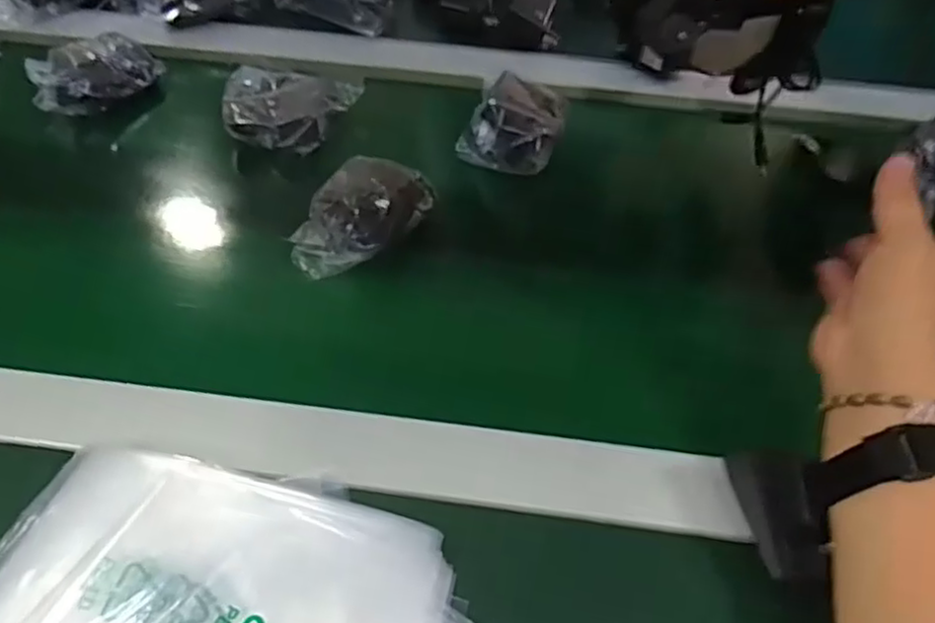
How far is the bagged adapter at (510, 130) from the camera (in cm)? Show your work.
Opposite edges: (533, 82), (494, 171)
True size ≈ 8.5 cm
Size in the image = √((533 - 494)² + (171 - 82)²) = 97 px
Focal length ≈ 700 px
Distance from the camera = focal length × true size / size in the image = 700 × 8.5 / 97 = 61.3 cm
